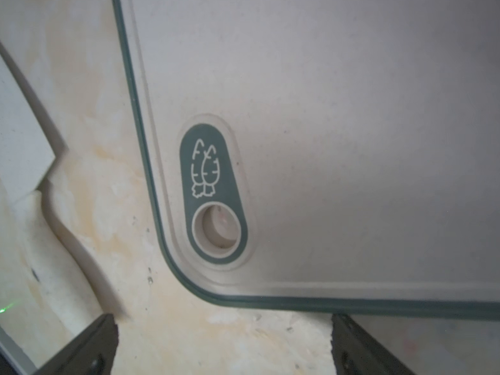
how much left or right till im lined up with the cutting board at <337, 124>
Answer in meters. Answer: 0.043 meters right.
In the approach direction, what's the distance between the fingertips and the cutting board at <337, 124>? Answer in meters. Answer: 0.024 meters.
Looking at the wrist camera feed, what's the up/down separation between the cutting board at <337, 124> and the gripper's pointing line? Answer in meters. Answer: 0.070 meters up.
